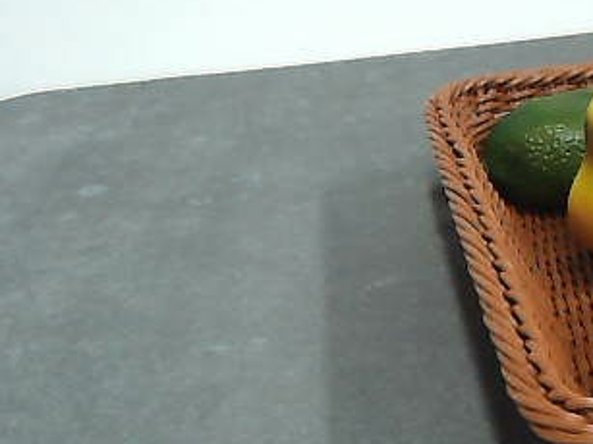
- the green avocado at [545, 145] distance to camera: 40.0 centimetres
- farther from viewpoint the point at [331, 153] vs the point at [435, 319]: the point at [331, 153]
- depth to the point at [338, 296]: 39.9 centimetres
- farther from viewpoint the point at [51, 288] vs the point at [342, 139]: the point at [342, 139]
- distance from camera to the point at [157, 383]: 36.1 centimetres
